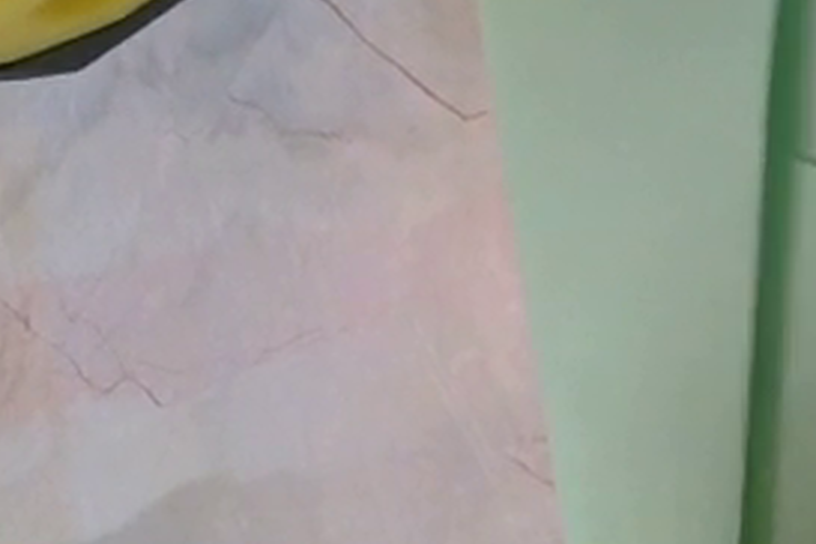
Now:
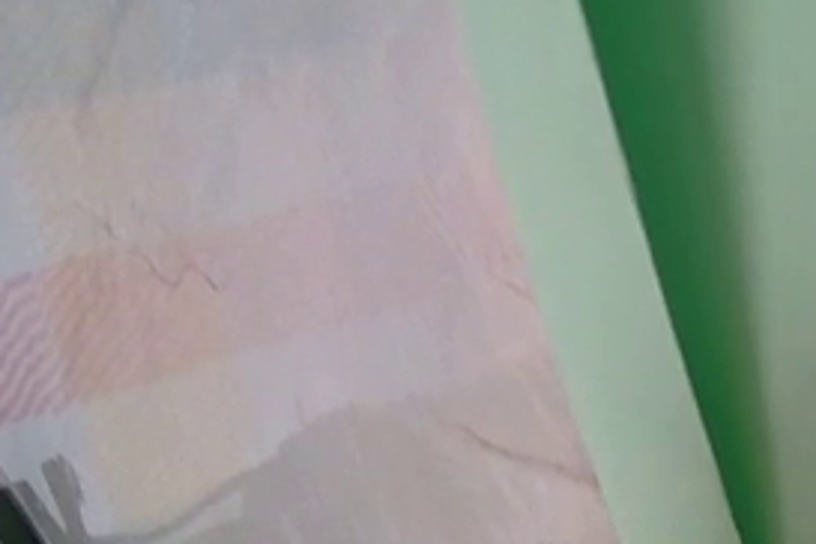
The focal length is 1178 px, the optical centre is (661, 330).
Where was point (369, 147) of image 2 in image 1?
[375, 313]
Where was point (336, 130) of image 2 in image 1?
[337, 289]
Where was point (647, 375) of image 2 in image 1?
out of view
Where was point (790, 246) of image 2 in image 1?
out of view
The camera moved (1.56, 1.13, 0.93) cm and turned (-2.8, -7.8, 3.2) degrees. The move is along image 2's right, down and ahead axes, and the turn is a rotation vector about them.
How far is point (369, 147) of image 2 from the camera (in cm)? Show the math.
Match in image 1: (375, 313)
Lens distortion: small
With the camera's turn undone = (375, 313) rotated by (2.8, 7.8, -3.2) degrees = (538, 268)
Parallax in x = 538 - 369 = 169 px
Pixels from centre = 538 - 661 = -123 px
Depth = (focal length × move right - pixels from centre × move ahead) / parallax = (1178 × 1.56 - (-123) × 0.93) / 169 = (1837.68 - (-114.39)) / 169 = 1952.07 / 169 = 11.6 cm
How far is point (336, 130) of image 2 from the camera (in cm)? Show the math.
Match in image 1: (337, 289)
Lens distortion: small
With the camera's turn undone = (337, 289) rotated by (2.8, 7.8, -3.2) degrees = (500, 246)
Parallax in x = 500 - 336 = 164 px
Pixels from centre = 500 - 661 = -161 px
Depth = (focal length × move right - pixels from centre × move ahead) / parallax = (1178 × 1.56 - (-161) × 0.93) / 164 = (1837.68 - (-149.73)) / 164 = 1987.41 / 164 = 12.1 cm
